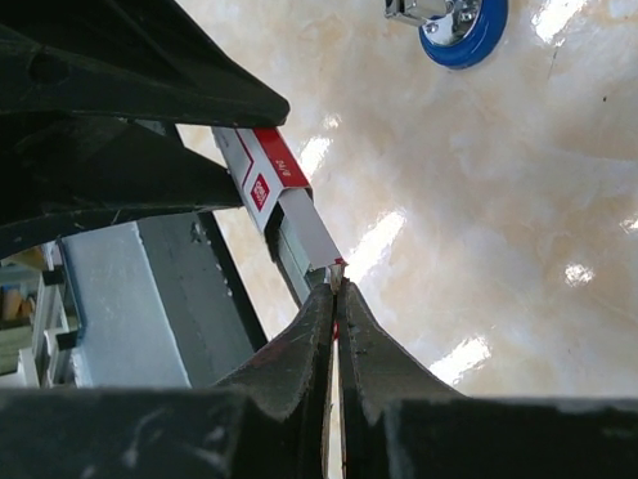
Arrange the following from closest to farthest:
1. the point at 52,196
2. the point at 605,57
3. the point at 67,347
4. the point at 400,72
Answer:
the point at 605,57 → the point at 52,196 → the point at 400,72 → the point at 67,347

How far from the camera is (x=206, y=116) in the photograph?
16.5cm

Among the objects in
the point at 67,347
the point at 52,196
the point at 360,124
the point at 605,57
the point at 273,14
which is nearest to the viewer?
the point at 605,57

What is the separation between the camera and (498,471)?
31mm

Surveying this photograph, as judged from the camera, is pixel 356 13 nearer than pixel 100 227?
No

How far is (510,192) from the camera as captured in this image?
182mm

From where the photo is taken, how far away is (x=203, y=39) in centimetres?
17.4

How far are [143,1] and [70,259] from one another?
2.335 feet

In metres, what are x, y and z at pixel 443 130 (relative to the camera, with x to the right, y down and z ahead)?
(0.051, -0.045, 0.204)

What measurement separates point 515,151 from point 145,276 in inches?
16.45

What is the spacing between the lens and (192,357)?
433 mm

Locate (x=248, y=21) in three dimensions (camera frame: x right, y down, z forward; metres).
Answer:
(-0.044, -0.138, 0.318)

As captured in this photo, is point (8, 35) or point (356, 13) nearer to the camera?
point (8, 35)

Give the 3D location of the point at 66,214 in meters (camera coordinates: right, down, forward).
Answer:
(-0.084, -0.008, 0.173)

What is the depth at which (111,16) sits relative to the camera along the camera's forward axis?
0.506ft

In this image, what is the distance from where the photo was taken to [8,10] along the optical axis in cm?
13.6

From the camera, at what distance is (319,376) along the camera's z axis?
0.269 ft

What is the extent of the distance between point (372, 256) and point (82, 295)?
620 mm

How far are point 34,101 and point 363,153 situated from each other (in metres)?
0.147

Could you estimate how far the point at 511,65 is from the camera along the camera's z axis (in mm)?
175

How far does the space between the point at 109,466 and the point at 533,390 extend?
0.182m
